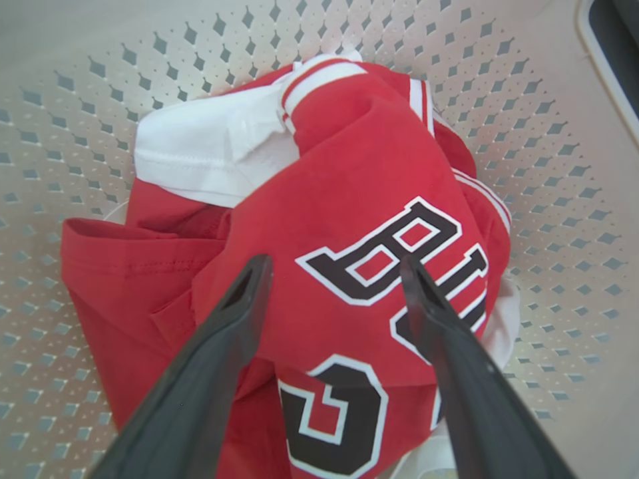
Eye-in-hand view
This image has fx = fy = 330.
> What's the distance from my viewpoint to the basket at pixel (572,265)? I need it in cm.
Around 15.8 cm.
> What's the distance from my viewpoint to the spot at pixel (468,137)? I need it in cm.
Around 19.3 cm.
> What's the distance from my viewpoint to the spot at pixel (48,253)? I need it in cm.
Around 17.0 cm.
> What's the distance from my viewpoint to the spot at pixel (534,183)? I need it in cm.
Around 17.2 cm.
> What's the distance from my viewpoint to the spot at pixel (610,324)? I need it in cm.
Around 13.3 cm.
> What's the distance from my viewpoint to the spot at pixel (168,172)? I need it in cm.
Around 16.6 cm.
